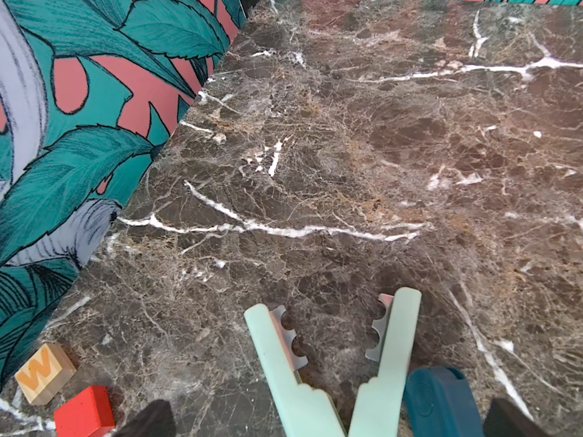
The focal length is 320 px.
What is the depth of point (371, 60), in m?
0.351
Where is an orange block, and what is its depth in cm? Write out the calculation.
Pixel: (48, 368)
Edges: (29, 359), (60, 388)
Apparent size = sqrt((60 - 29)^2 + (388 - 359)^2) = 42 px
Real size ≈ 3.2 cm
Distance from the camera = focal length * real size / apparent size = 320 * 3.2 / 42 = 24.4 cm
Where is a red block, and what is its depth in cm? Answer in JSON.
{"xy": [83, 418], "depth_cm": 22.1}
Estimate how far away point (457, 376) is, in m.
0.190
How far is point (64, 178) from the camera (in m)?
0.312
